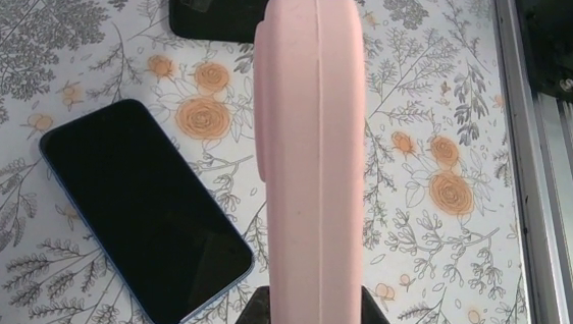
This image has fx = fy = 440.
> Camera distance of the surface at <264, 315>?
about 7.7 centimetres
> Of the surface at <189, 207> and the case seen at <313, 165>, which one is farther from the camera?
the surface at <189, 207>
> Compute the depth of the surface at <34, 85> in camera coordinates.
about 30.7 centimetres
> What's the range from the camera to the surface at <174, 6>?
about 36.8 centimetres
> What's the depth of the surface at <170, 237> in this frame?
about 27.1 centimetres
